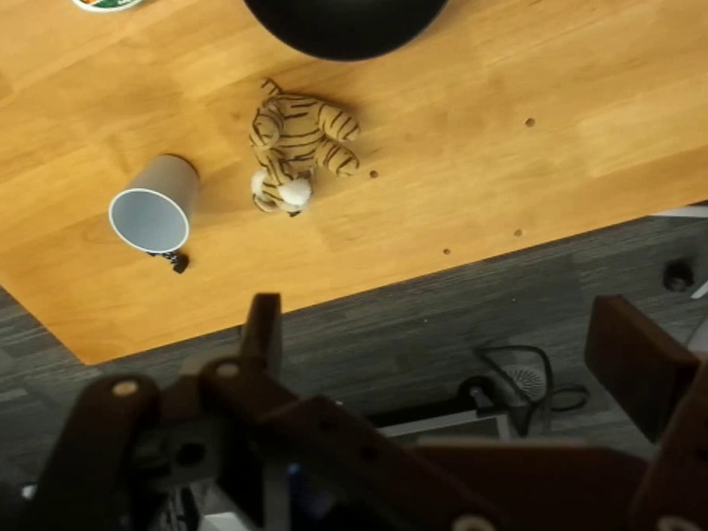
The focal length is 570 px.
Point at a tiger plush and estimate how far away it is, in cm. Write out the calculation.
Pixel: (301, 126)
Endpoints: (288, 212), (317, 99)
Size in the image = sqrt((317 - 288)^2 + (212 - 99)^2) = 117 px
Actual size ≈ 11.2 cm
Depth = focal length * actual size / size in the image = 570 * 11.2 / 117 = 54.6 cm
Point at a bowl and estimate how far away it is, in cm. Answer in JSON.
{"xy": [345, 13], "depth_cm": 47.4}
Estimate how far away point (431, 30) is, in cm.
49.6
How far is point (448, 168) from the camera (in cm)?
58.2
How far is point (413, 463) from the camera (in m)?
0.081
